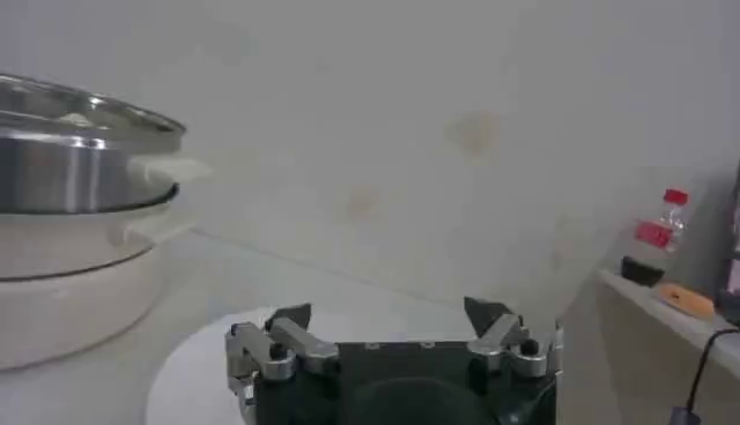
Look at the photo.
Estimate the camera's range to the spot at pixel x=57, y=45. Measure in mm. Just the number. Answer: 667
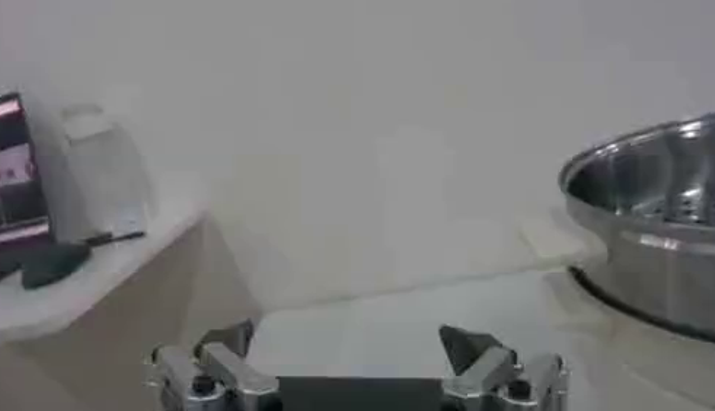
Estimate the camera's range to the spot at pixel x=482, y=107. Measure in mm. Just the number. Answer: 693
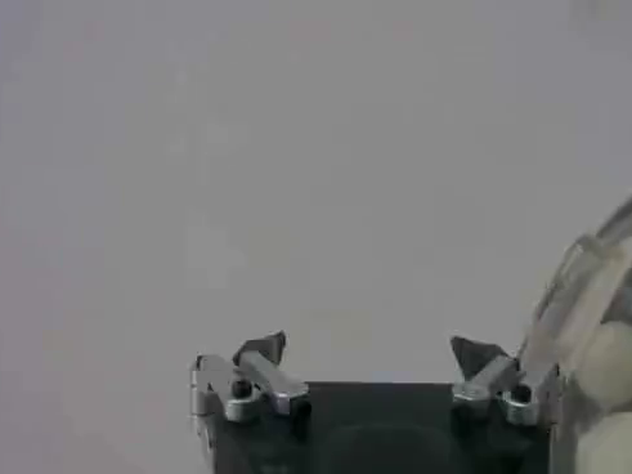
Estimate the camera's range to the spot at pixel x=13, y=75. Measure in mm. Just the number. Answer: 746
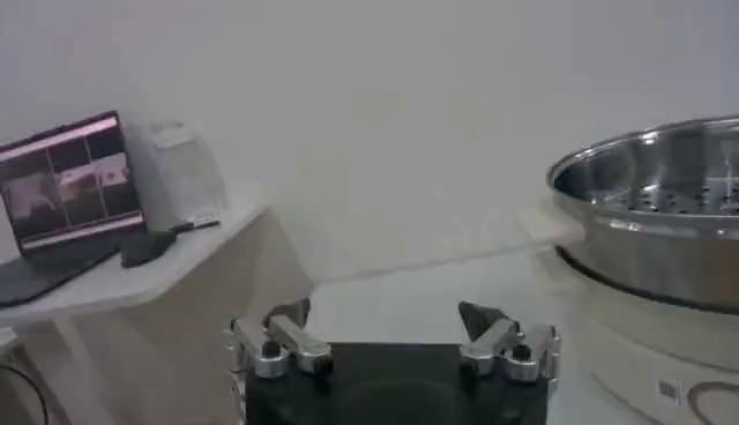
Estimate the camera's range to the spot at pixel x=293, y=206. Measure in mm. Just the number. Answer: 799
